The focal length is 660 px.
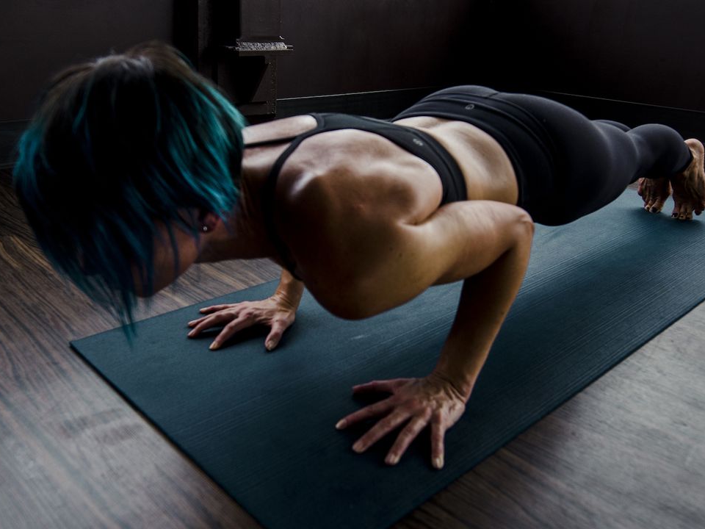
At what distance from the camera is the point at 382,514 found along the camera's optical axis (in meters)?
0.90

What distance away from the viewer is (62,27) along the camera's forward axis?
94.5 inches

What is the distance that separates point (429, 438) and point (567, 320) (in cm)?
58

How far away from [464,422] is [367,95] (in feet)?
8.95

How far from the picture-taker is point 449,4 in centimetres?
387

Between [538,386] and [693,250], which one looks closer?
[538,386]

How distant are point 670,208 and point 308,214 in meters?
1.86

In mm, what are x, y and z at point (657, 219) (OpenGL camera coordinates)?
(1005, 149, -2186)

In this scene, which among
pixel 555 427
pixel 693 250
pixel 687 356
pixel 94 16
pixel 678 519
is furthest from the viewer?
pixel 94 16

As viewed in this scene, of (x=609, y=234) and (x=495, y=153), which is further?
(x=609, y=234)

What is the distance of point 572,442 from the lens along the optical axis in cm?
109

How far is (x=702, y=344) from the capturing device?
142 centimetres

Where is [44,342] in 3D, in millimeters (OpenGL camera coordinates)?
(-606, -152, -1286)

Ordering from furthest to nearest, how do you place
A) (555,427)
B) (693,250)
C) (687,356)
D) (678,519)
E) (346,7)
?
(346,7), (693,250), (687,356), (555,427), (678,519)

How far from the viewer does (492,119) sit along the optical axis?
127cm

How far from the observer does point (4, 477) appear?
0.94 m

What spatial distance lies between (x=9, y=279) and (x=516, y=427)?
1.19 meters

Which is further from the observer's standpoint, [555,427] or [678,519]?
[555,427]

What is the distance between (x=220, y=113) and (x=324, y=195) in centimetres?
17

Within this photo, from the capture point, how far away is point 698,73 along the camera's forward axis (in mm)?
3513

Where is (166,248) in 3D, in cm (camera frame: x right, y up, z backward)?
(-22, 2, -76)

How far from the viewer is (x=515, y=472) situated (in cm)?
101

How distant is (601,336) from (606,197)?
1.00 ft
